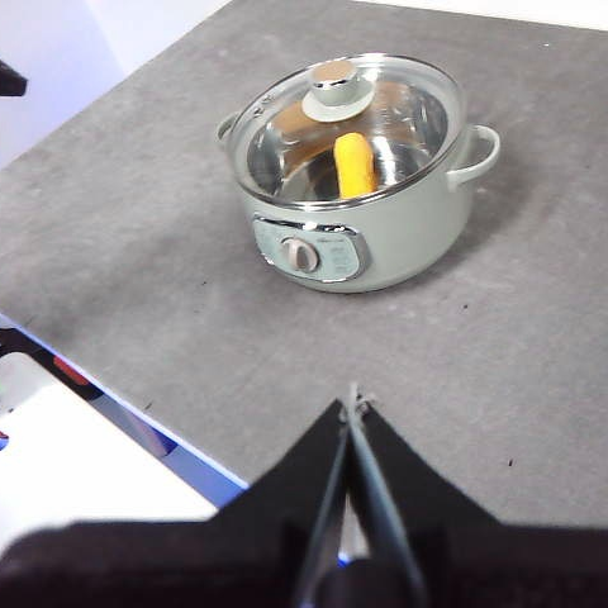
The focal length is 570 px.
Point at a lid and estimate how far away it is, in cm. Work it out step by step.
Pixel: (400, 101)
Edge pixels: (233, 169), (460, 93)
Size in the image = √((460 - 233)² + (169 - 93)²) = 239 px
Real size ≈ 22.9 cm
Depth = focal length · real size / size in the image = 570 · 22.9 / 239 = 54.6 cm
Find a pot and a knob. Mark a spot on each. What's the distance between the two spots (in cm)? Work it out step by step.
Pot: pixel (333, 241), depth ≈ 50.8 cm
Knob: pixel (302, 256), depth ≈ 52.3 cm
Difference in the image plane ≈ 3.2 cm
Depth difference = 52.3 - 50.8 = 1.5 cm
Straight-line distance = √(difference in the image plane² + depth difference²) = √(3.2² + 1.5²) = 3.5 cm
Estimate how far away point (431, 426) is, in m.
0.494
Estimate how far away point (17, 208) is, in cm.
81.2
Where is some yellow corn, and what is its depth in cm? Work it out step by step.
Pixel: (352, 151)
Edge pixels: (335, 167), (373, 162)
Size in the image = √((373 - 335)² + (167 - 162)²) = 38 px
Real size ≈ 4.0 cm
Depth = focal length · real size / size in the image = 570 · 4.0 / 38 = 60.0 cm
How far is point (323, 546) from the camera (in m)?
0.093
